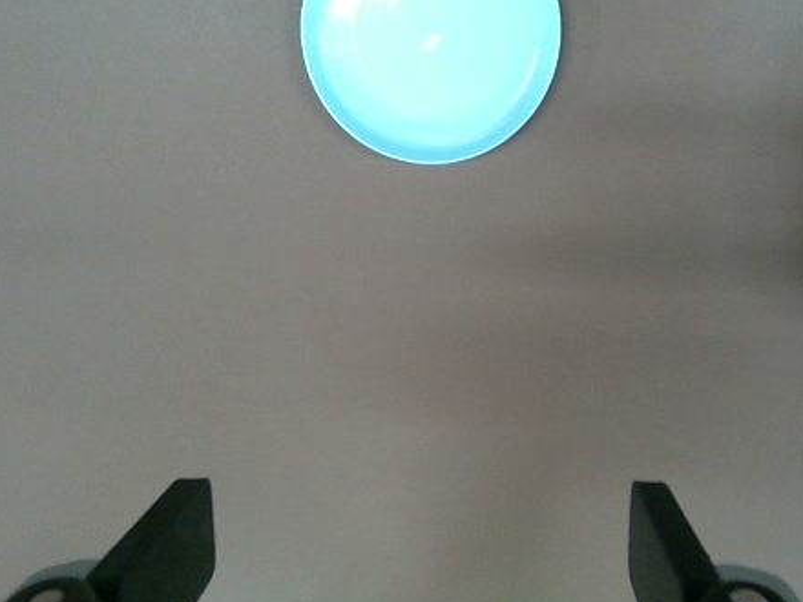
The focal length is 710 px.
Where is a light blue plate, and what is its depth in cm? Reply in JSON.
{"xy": [429, 8], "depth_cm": 50.8}
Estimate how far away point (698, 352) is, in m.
0.592
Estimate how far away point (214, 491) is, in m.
0.630
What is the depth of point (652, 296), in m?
0.578
